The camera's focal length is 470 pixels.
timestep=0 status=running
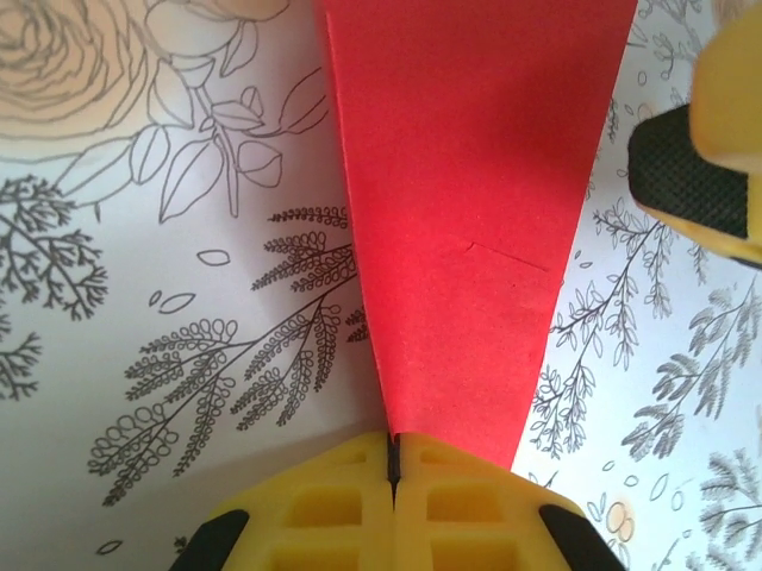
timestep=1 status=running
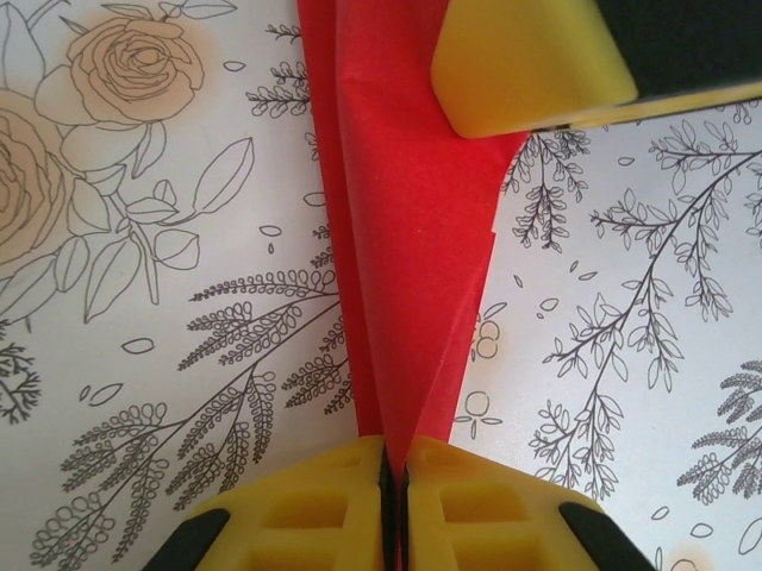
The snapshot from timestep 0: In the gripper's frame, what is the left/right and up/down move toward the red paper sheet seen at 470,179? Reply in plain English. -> To point right at the red paper sheet seen at 470,179, I need to shift 1.9 cm to the right and 4.7 cm up.
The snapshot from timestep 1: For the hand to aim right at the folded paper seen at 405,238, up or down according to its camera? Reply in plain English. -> To aim directly at the folded paper seen at 405,238, the end effector must shift, in its own camera frame, up.
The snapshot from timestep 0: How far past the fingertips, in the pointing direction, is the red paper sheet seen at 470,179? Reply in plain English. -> The fingertips would draw level with the red paper sheet seen at 470,179 after a forward move of 4.1 cm.
